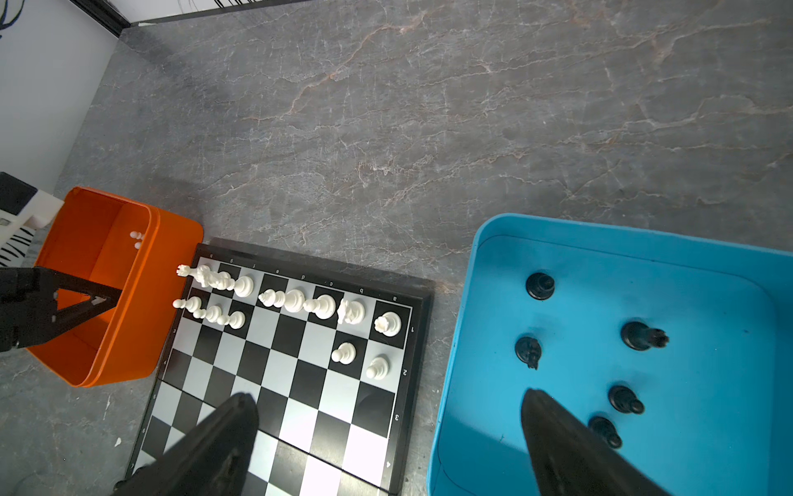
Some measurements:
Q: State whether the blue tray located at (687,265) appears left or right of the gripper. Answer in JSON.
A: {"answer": "right"}
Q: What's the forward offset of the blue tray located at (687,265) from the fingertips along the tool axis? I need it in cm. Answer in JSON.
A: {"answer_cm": 9.9}
